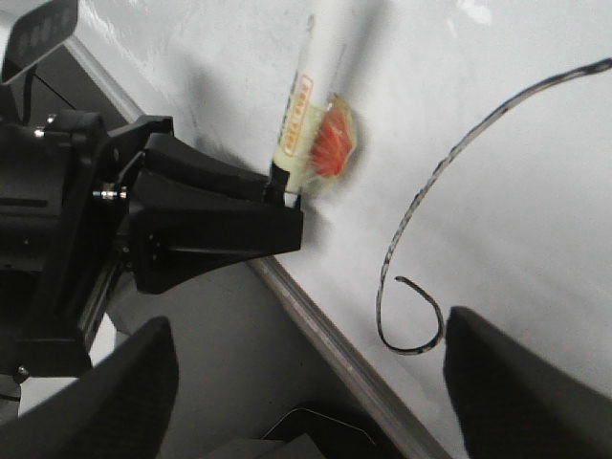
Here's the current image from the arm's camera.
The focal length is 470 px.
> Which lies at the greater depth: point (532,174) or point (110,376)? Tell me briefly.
The more distant is point (532,174).
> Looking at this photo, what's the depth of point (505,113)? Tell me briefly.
It's about 6.2 inches away.
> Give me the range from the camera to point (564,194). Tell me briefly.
About 5.9 inches.
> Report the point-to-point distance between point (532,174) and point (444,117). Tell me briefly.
Around 1.5 inches, point to point.
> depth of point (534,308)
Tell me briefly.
Point (534,308) sits about 6.5 inches away.
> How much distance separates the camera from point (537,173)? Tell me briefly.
Maybe 6.1 inches.
